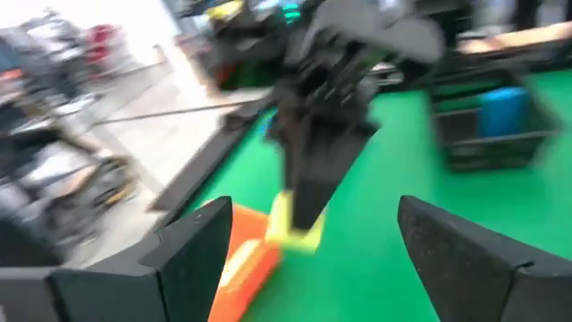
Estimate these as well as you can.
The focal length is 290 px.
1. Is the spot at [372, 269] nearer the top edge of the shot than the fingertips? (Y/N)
N
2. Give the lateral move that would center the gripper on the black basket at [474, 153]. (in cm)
right 18.6
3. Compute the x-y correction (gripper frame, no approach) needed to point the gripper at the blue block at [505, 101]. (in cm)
right 23.2, then up 1.2
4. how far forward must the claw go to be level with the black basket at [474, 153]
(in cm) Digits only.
19.4
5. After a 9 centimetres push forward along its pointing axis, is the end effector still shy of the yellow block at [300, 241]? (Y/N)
N
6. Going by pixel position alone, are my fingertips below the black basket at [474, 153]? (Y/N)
Y
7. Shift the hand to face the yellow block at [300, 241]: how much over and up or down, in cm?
left 0.3, then down 5.2
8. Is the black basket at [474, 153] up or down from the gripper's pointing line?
down
